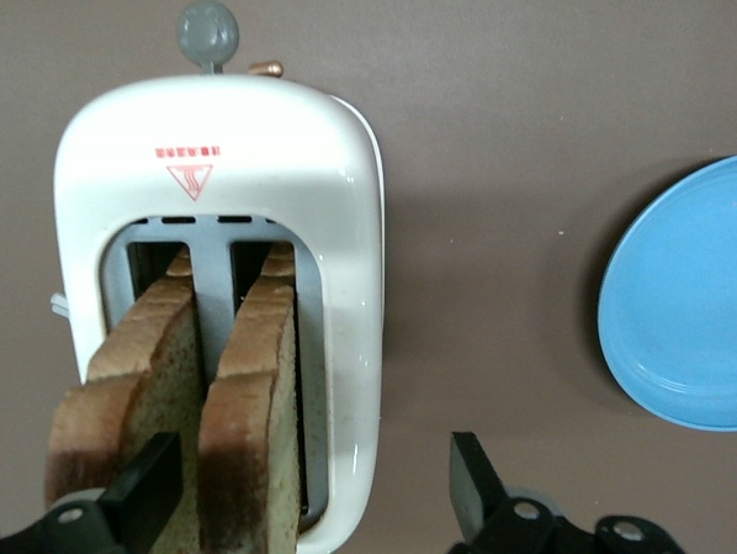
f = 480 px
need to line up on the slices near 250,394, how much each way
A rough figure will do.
2 cm left / 3 cm up

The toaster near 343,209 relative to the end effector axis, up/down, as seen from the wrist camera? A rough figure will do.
8 cm up

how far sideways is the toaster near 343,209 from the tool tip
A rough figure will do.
1 cm right

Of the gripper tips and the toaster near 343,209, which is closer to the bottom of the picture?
the gripper tips

